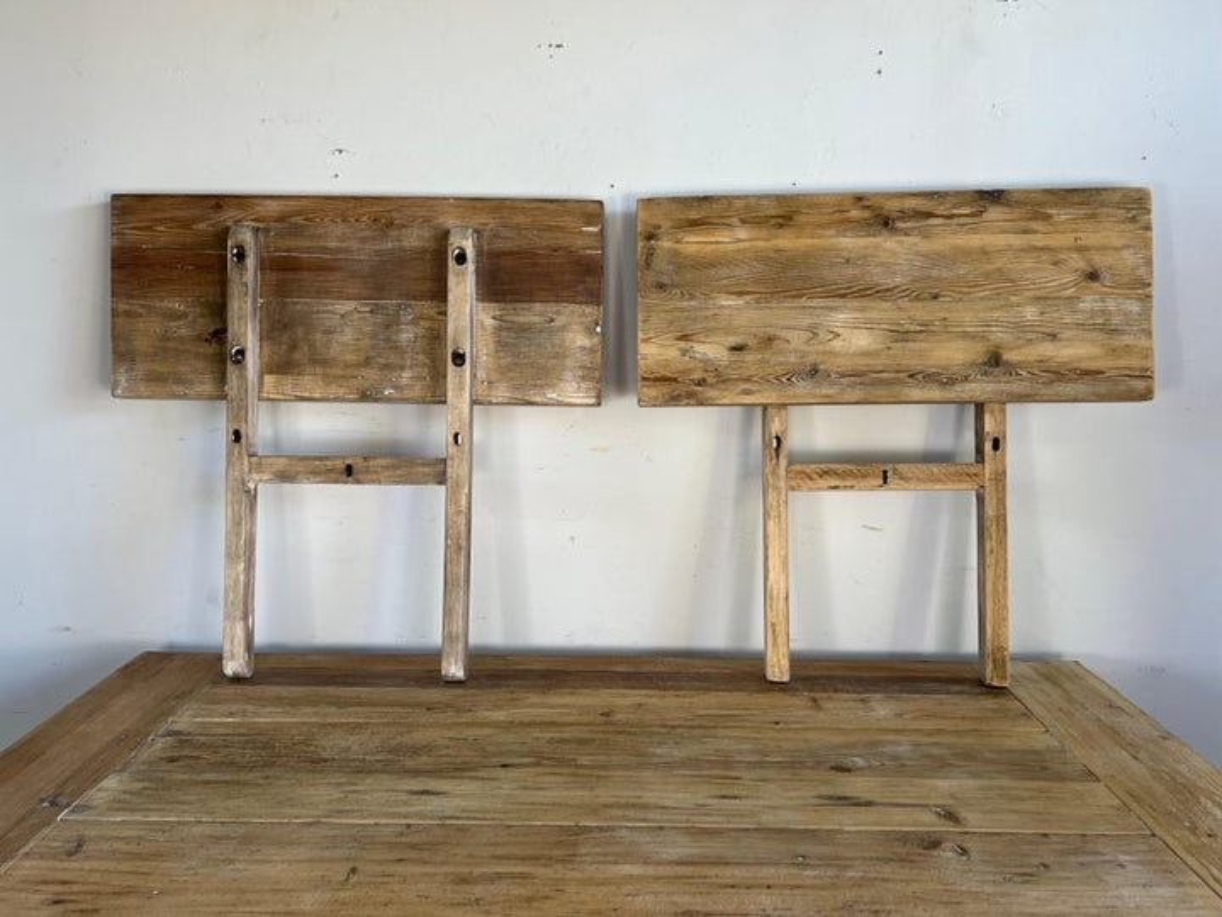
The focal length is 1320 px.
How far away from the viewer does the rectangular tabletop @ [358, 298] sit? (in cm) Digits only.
232.7
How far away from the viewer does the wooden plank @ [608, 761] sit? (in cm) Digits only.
200.5
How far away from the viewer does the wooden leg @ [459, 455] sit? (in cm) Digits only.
228.4
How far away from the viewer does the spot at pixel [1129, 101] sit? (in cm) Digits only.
233.1
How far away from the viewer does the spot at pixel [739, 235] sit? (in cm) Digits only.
228.5
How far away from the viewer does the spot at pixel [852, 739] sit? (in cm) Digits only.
208.0
